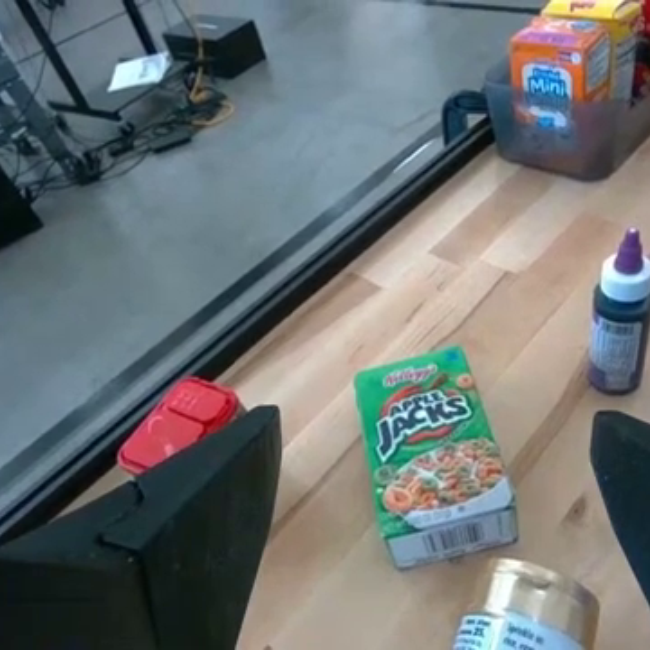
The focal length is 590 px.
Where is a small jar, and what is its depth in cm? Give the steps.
Location: (526, 611)
Endpoints: (482, 603), (598, 603)
Span in the image = 598 − 482 = 116 px
Physical span ≈ 5.2 cm
Distance = focal length × physical span / span in the image = 590 × 5.2 / 116 = 26.4 cm
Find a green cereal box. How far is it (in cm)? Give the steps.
Location: (432, 450)
Endpoints: (409, 357), (456, 555)
Span in the image = √((456 − 409)² + (555 − 357)²) = 204 px
Physical span ≈ 12.4 cm
Distance = focal length × physical span / span in the image = 590 × 12.4 / 204 = 35.9 cm
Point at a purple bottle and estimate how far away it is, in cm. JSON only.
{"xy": [622, 325], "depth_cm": 33.5}
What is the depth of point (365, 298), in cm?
49.1
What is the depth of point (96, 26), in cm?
376.0
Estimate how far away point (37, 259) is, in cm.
234.4
